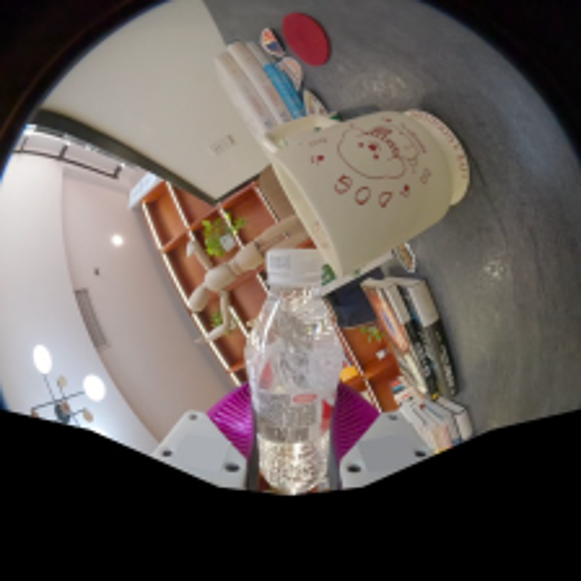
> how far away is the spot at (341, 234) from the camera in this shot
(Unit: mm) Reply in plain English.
Roughly 99mm from the viewpoint.
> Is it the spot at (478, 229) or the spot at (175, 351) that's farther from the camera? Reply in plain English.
The spot at (175, 351) sits farther back.
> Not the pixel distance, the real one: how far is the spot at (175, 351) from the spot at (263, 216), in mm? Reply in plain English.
Around 1680mm, point to point.
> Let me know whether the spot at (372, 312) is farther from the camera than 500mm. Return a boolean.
True
